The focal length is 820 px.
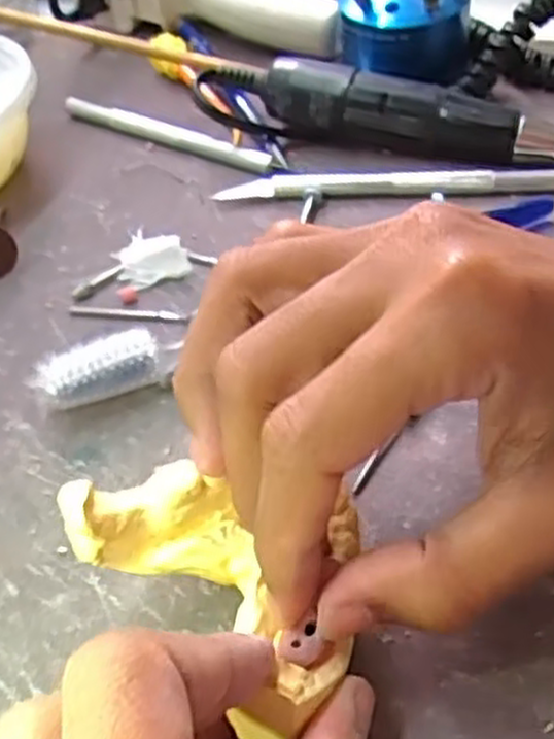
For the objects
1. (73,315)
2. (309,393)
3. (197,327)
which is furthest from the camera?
(73,315)

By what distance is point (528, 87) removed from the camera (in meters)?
0.363

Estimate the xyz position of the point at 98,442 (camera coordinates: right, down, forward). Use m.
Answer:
(-0.054, 0.023, 0.259)

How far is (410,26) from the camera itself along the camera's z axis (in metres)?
0.347

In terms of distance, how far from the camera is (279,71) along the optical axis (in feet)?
1.135

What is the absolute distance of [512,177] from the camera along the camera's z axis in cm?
31.4

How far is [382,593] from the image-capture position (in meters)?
0.168

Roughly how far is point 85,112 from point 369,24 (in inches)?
5.39

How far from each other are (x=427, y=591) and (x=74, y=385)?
0.137m

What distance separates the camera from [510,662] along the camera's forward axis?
193mm

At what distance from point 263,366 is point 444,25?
241 millimetres

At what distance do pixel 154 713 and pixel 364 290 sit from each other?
0.299 ft

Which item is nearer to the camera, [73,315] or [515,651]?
[515,651]

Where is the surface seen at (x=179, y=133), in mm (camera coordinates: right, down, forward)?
(-41, -102, 365)

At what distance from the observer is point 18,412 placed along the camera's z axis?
0.273 metres

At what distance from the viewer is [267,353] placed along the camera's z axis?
17.4cm

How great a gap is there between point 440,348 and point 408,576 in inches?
1.91

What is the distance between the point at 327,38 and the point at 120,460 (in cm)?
24.4

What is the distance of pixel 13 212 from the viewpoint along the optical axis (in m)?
0.352

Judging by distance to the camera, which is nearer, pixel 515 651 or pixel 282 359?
pixel 282 359

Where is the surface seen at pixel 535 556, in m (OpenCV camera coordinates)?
(0.055, 0.039, 0.166)

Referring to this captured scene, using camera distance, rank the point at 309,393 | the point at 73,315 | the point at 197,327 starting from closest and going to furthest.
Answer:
the point at 309,393, the point at 197,327, the point at 73,315
